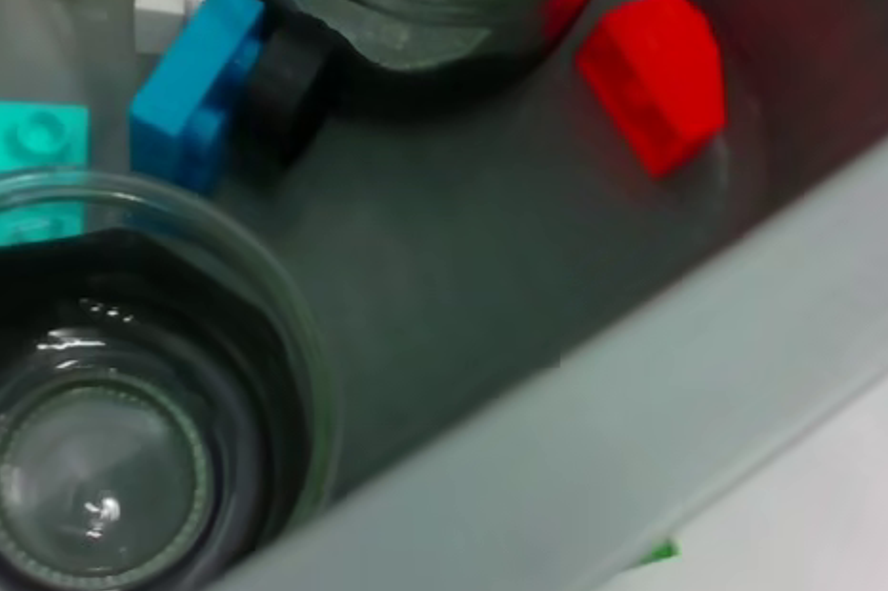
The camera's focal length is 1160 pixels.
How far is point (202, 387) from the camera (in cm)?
20.3
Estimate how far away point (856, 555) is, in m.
0.226
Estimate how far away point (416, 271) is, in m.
0.226
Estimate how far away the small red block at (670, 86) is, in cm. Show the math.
Physical size ≈ 3.2 cm
Endpoints: (618, 8), (706, 140)
Size in the image = √((706 − 618)² + (140 − 8)²) = 159 px
Distance from the camera = focal length × physical size ÷ size in the image = 1160 × 3.2 ÷ 159 = 23.3 cm
